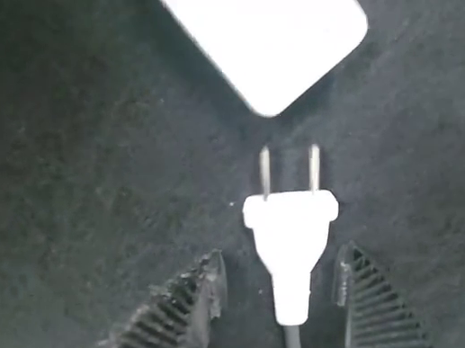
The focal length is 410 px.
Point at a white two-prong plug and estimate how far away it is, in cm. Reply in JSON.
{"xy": [288, 222], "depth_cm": 11.0}
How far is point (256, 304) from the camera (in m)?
0.127
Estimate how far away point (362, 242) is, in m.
0.125
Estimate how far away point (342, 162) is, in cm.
11.8
